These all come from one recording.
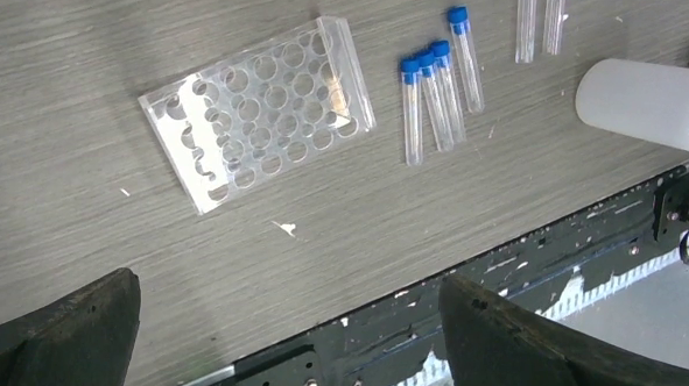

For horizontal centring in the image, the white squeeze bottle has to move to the left.
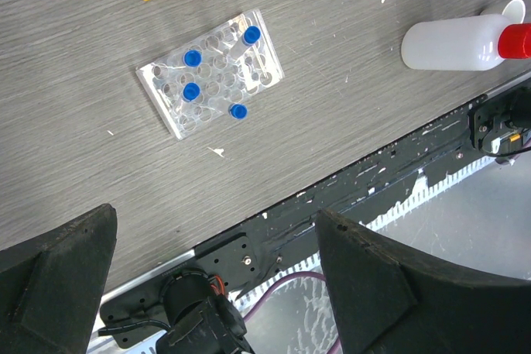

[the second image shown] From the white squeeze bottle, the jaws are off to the left as seen in the photo.
